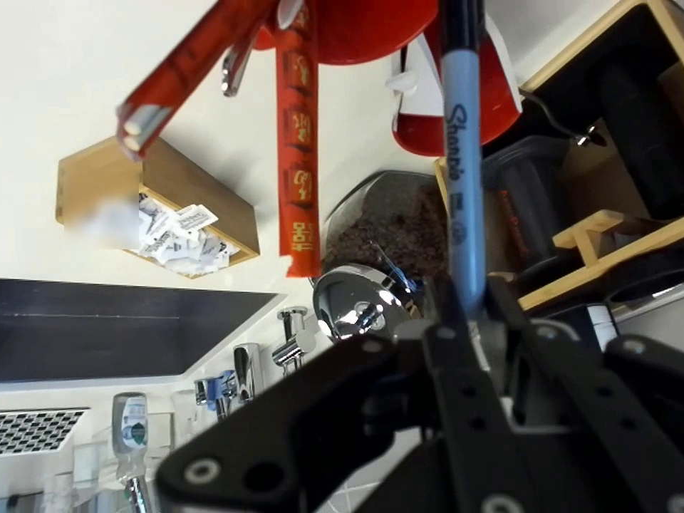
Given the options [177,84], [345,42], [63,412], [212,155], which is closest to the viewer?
[177,84]

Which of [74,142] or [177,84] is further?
[74,142]

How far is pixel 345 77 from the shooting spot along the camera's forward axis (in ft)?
1.465

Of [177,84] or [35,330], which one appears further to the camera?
[35,330]

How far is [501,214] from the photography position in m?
0.540

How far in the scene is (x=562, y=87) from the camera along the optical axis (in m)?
0.459

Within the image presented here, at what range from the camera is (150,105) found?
167mm

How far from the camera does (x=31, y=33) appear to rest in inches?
14.15

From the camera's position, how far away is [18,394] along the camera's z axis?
1.166 meters

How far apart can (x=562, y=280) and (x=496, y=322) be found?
31.3 centimetres

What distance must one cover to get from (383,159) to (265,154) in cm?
12.9

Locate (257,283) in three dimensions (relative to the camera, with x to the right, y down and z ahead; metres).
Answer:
(-0.131, 0.043, 0.823)

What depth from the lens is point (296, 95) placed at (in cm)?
24.7

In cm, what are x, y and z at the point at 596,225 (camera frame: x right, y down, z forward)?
(20.2, -2.5, 40.5)

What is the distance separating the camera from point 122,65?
1.302 ft

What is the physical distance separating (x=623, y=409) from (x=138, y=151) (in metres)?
0.153

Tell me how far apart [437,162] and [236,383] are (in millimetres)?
828

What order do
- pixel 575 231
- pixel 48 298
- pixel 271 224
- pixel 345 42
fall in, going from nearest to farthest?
pixel 345 42, pixel 575 231, pixel 271 224, pixel 48 298

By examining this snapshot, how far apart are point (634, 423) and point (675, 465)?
13 mm

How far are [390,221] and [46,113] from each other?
317 mm

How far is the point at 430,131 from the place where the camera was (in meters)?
0.350

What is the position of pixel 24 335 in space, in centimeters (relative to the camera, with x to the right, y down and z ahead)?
(-63.8, 15.9, 109.2)

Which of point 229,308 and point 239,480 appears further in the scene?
point 229,308
